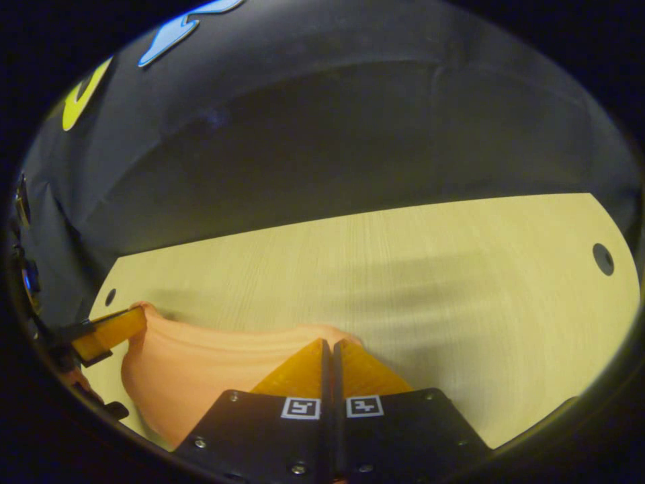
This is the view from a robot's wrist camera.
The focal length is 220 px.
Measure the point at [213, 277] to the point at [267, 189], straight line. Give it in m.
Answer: 0.155 metres
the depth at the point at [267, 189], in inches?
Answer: 10.8 inches
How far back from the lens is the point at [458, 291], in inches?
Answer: 6.4 inches
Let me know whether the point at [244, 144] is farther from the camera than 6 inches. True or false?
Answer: True
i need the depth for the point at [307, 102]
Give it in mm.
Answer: 183 millimetres
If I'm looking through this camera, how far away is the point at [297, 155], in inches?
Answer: 9.2 inches
